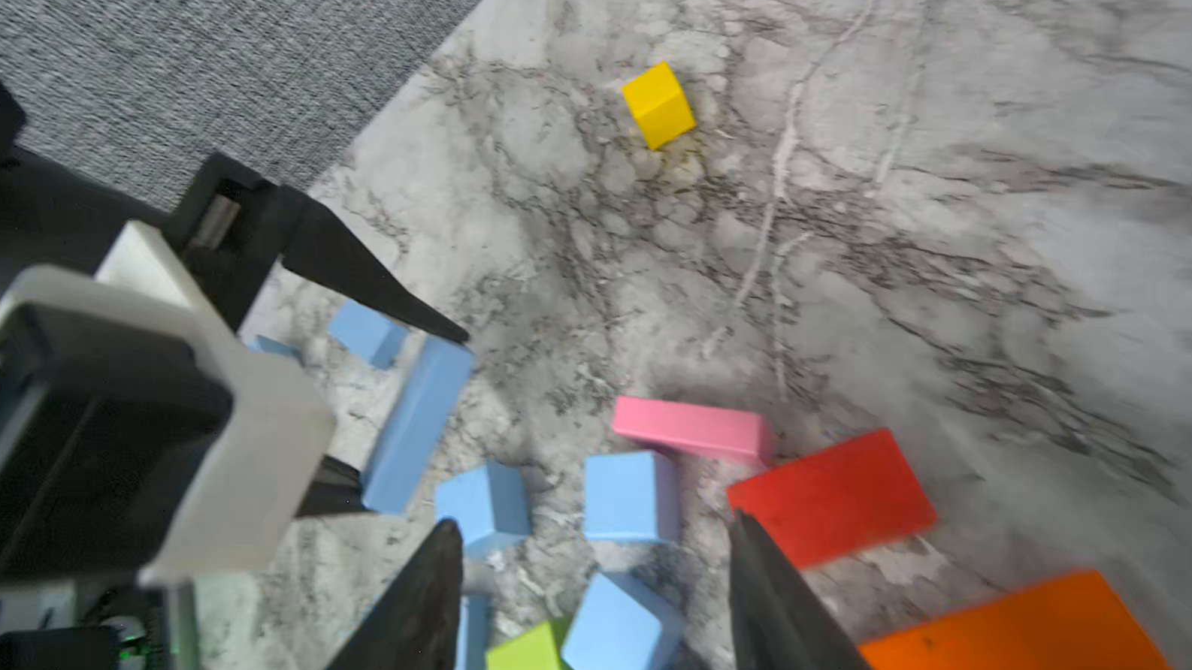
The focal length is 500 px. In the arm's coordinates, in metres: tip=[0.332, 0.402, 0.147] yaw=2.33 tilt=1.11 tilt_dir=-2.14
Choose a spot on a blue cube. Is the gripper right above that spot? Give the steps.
Blue cube: at (618, 637)
Spot straight below the gripper: (747, 588)
Offset right in the picture ≈ -0.041 m
Offset up in the picture ≈ -0.015 m
Picture right, in the arm's axes = (cos(yaw), sin(yaw)) = (cos(2.33), sin(2.33)) = (-0.688, 0.725)
Picture up, in the arm's axes = (-sin(yaw), cos(yaw)) = (-0.725, -0.688)
Move = offset right * picture right + offset up * picture up = -0.041 * (-0.688, 0.725) + (-0.015) * (-0.725, -0.688) = (0.039, -0.019) m
Target = tip + move = (0.332, 0.402) + (0.039, -0.019) = (0.371, 0.383) m
Length of the move = sqrt(0.039^2 + (-0.019)^2) = 0.043 m
Lined up (within 0.02 m)? 0.043 >= 0.02, so no
